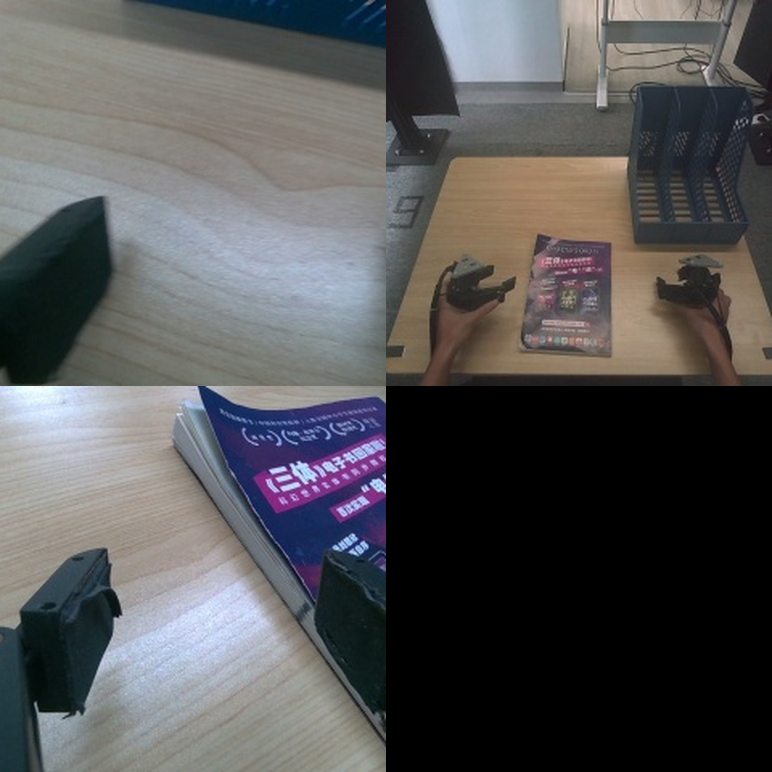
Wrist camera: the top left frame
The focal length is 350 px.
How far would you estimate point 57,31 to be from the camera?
5.86 inches

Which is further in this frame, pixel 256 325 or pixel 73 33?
pixel 73 33

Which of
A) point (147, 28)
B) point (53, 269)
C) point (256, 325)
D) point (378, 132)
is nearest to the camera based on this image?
point (53, 269)

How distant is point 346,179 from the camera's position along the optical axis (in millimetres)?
107

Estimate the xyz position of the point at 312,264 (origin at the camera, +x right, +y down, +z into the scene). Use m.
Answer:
(0.034, 0.020, 0.096)

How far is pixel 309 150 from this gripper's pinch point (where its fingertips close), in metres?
0.029

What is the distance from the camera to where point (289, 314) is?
3.58 inches

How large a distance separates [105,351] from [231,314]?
0.034 metres

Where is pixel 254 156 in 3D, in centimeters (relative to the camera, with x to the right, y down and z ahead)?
(2.1, -1.2, 11.4)

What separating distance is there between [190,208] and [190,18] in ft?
0.283

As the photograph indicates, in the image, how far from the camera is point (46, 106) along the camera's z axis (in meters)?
0.131

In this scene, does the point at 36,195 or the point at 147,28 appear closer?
the point at 36,195

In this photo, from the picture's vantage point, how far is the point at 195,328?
3.63 inches

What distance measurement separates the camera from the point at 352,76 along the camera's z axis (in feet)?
0.410

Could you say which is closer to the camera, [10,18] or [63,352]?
[63,352]

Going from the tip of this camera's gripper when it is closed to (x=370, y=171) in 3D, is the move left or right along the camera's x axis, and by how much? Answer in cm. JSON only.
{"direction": "right", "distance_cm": 3.6}

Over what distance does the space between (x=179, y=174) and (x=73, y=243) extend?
4.9 cm

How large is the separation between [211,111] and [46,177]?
5.9 cm

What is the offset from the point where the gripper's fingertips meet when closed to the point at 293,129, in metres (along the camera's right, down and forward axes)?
(0.013, -0.030, 0.006)

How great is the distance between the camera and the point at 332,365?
0.084 metres

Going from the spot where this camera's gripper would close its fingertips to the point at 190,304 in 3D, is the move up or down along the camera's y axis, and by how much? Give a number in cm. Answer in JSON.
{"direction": "down", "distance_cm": 2.2}

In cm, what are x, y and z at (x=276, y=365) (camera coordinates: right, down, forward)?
(2.1, 4.4, 8.6)

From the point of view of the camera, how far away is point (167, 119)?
0.124 meters

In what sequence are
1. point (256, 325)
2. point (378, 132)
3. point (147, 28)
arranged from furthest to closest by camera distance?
point (147, 28) → point (378, 132) → point (256, 325)

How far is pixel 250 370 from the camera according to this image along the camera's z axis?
8.6 centimetres

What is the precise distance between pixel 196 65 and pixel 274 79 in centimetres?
3.0
